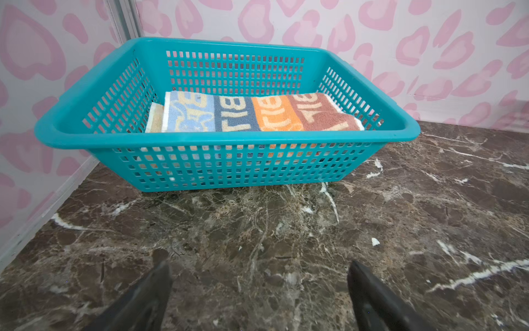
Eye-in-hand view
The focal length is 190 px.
### If I'm the end effector, what's the offset to the towel seen at 193,112 from my fingertips?
Left 8.6 cm, then up 3.2 cm, then forward 20.7 cm.

### If I'm the end effector, what's the offset to the teal basket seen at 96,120 from my fingertips?
Left 16.3 cm, then up 4.1 cm, then forward 13.2 cm.

